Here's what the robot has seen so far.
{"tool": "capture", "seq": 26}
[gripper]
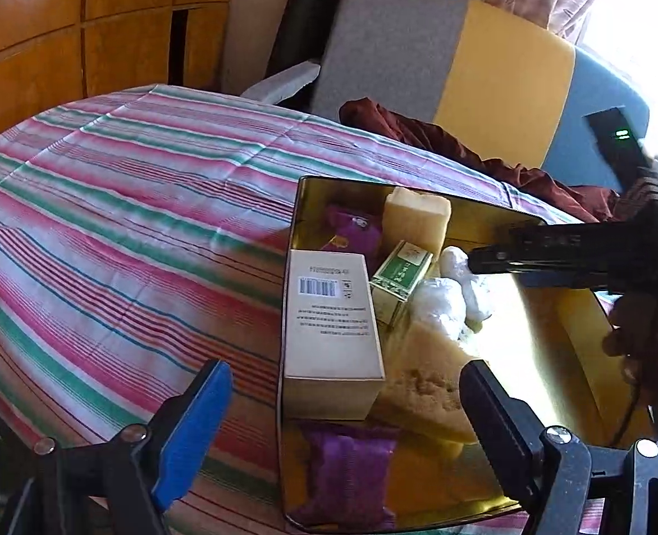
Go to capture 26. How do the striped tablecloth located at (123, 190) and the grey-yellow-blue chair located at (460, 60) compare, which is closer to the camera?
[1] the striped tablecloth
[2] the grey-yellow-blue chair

1

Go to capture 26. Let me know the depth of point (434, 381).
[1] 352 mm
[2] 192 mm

2

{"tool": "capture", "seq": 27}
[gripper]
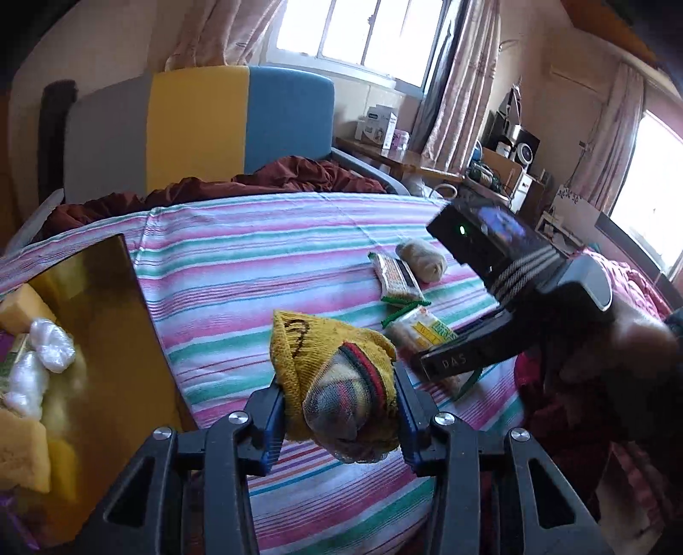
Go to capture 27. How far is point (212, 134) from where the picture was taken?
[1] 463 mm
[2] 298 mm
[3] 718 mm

3

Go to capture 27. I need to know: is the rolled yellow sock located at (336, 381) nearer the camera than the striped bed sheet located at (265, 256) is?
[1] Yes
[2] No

1

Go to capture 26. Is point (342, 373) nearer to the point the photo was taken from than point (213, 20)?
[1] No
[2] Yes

2

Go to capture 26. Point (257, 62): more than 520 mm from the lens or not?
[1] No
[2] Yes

2

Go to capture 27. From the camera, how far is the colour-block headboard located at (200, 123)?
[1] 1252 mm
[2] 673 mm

2

